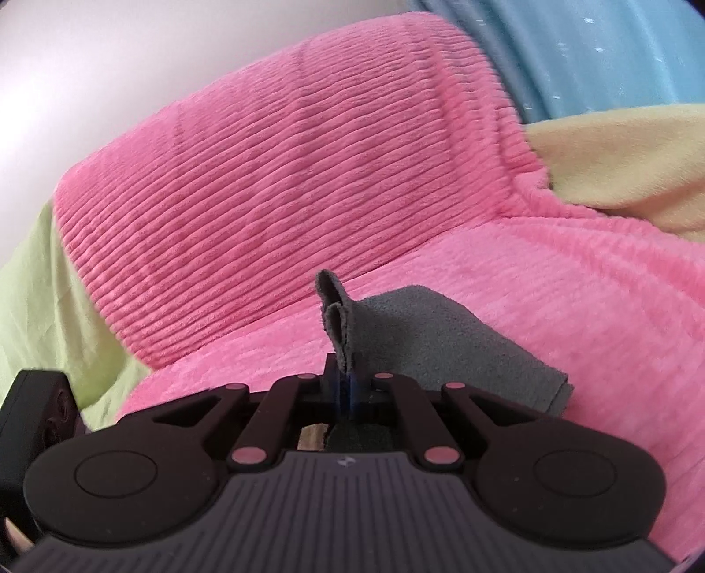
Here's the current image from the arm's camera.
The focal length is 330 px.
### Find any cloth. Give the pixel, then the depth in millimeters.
(413, 335), 166 mm

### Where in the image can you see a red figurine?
no red figurine visible

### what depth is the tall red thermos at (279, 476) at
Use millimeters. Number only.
tall red thermos not visible

